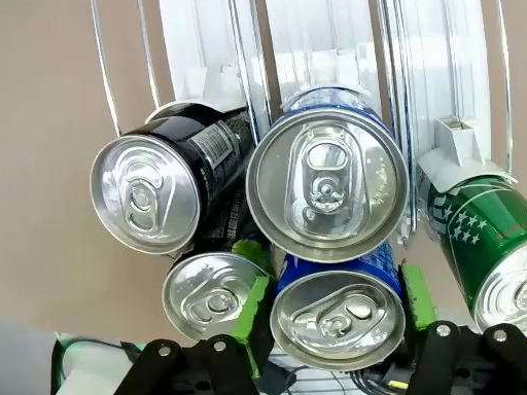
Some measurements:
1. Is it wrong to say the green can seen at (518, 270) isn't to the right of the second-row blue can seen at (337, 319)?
Yes
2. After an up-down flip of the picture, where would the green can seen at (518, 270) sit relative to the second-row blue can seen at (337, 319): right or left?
Right
